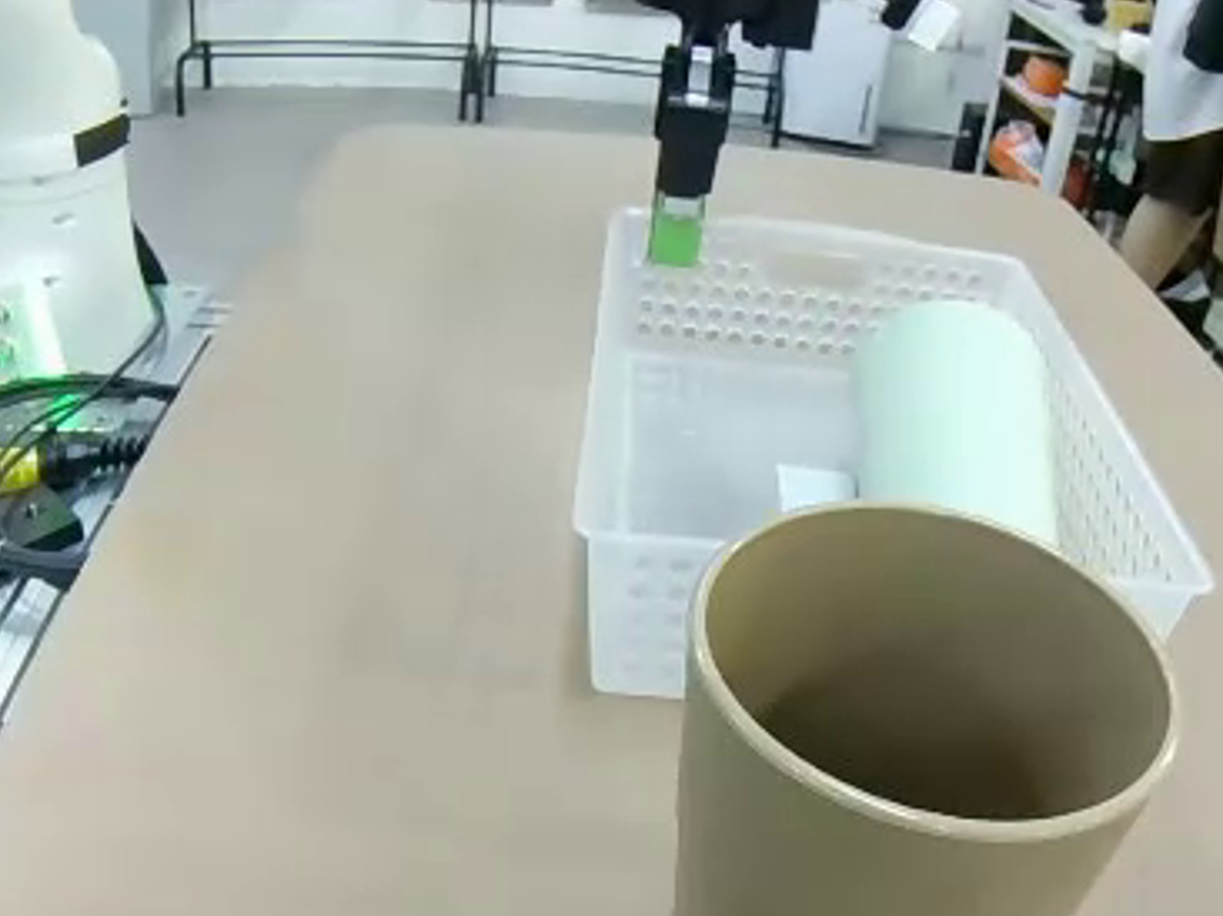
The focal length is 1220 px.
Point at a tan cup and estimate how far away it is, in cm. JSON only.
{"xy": [930, 717], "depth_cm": 25.4}
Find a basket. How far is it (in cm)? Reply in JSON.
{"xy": [723, 359], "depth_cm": 61.9}
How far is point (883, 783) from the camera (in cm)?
26.5
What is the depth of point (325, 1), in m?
3.421
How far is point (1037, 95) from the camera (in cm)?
271.4
